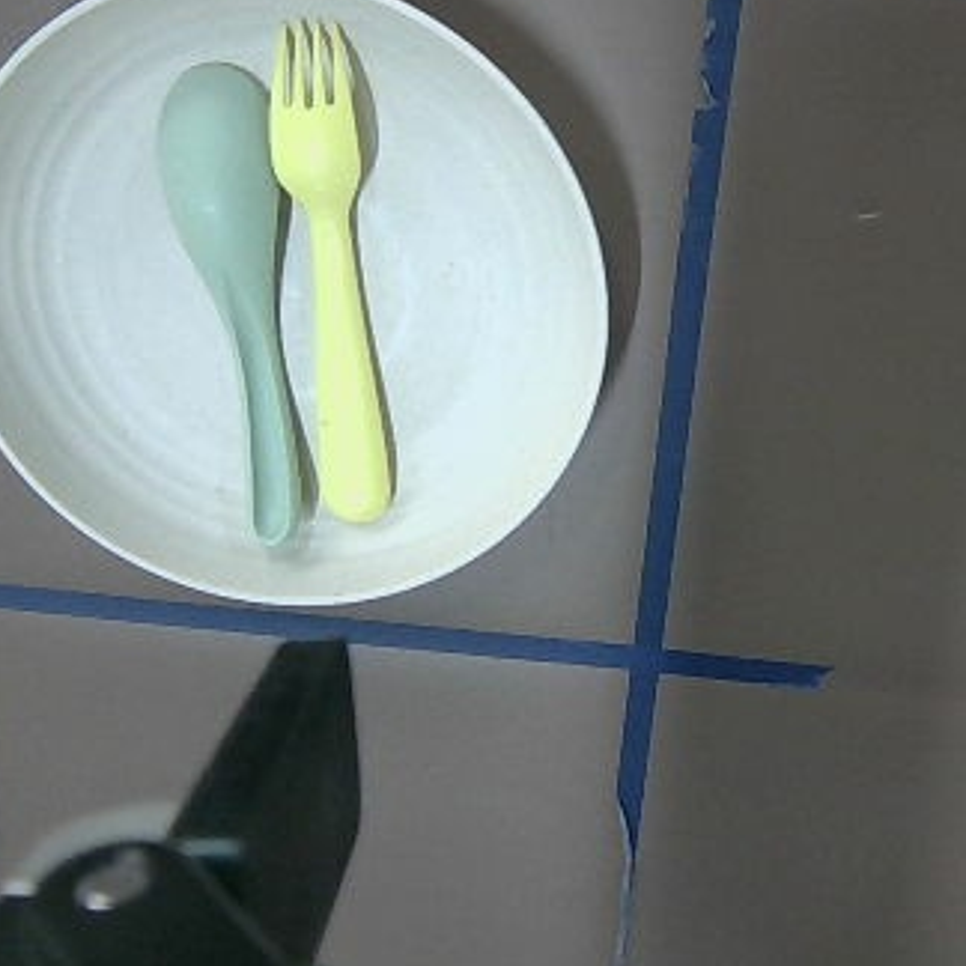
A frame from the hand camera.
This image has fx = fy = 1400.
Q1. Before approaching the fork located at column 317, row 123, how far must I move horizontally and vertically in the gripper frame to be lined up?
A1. Left: 11.8 centimetres and up: 4.6 centimetres

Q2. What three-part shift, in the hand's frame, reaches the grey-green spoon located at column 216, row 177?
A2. Left: 14.9 centimetres, up: 3.0 centimetres and forward: 25.5 centimetres

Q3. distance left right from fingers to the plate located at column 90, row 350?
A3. Left: 19.9 centimetres

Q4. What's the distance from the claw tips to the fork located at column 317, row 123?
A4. 28.5 centimetres

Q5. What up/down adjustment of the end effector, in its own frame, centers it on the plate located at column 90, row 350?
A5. Down: 2.6 centimetres

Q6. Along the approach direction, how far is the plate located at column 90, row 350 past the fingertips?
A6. 27.4 centimetres

